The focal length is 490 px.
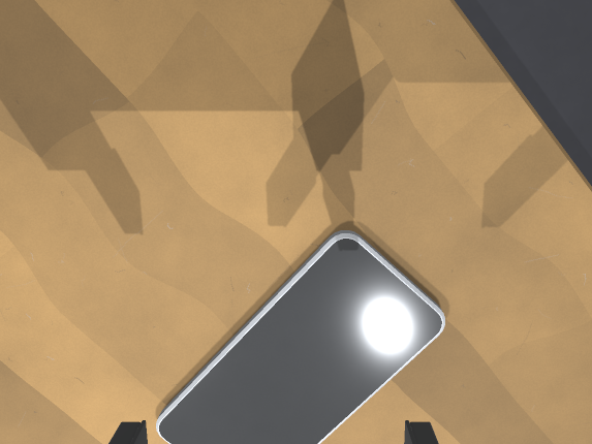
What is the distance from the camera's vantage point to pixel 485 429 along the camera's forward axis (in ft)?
0.824

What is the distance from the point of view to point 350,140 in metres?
0.213

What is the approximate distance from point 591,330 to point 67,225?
0.836ft

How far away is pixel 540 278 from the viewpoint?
0.748 ft

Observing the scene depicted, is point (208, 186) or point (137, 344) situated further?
point (137, 344)

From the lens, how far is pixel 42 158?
22.0 cm

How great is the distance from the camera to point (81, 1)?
0.661 feet

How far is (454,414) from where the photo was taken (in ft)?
0.818

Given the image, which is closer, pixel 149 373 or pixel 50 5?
pixel 50 5

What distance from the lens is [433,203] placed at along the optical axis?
0.721 ft

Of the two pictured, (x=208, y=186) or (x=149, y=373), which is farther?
(x=149, y=373)

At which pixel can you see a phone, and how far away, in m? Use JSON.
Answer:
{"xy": [304, 360], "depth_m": 0.234}

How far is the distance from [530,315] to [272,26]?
0.179m

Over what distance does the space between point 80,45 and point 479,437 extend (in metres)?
0.268

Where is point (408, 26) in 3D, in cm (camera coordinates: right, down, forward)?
(4.7, -8.1, 20.0)

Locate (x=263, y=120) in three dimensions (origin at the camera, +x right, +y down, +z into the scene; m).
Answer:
(-0.014, -0.044, 0.212)

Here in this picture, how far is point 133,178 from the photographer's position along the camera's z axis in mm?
221

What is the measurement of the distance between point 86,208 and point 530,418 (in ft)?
0.798
